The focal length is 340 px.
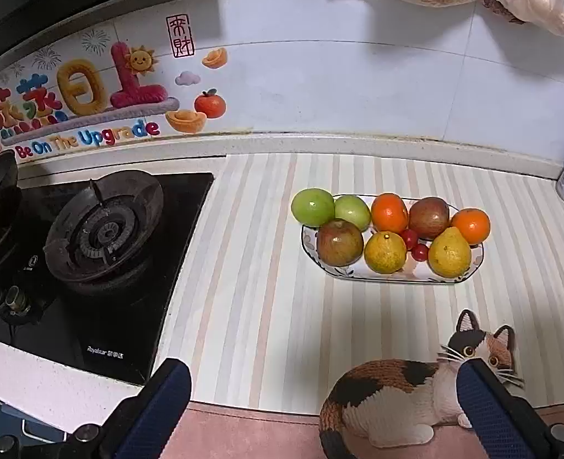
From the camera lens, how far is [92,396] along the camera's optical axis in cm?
38.4

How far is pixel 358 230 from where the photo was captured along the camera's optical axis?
45.3cm

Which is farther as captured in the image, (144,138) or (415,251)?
(144,138)

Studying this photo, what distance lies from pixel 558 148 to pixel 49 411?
105.3cm

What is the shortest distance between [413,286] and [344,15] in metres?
0.424

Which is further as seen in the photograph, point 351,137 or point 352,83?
point 351,137

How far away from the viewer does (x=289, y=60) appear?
0.518 metres

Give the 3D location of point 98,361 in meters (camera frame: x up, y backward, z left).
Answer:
(-0.181, -0.415, 0.275)

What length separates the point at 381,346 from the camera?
398mm

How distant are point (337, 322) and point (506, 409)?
0.366m

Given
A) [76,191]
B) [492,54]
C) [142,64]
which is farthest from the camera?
[76,191]

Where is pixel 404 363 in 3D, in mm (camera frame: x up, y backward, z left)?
(-167, -378, -151)

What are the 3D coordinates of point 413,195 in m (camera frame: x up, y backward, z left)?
(0.064, -0.563, -0.229)

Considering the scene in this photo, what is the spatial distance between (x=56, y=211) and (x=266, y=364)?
23.28 inches

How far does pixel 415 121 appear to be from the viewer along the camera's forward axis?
573 millimetres

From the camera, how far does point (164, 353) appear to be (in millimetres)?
420

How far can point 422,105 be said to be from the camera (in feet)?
1.783

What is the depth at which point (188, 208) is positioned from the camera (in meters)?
0.586

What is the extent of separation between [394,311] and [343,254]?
10.5 cm

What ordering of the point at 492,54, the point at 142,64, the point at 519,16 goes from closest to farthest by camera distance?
the point at 519,16
the point at 492,54
the point at 142,64

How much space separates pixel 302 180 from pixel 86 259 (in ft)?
1.348

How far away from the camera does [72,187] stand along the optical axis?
0.688m

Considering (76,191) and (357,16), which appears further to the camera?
(76,191)
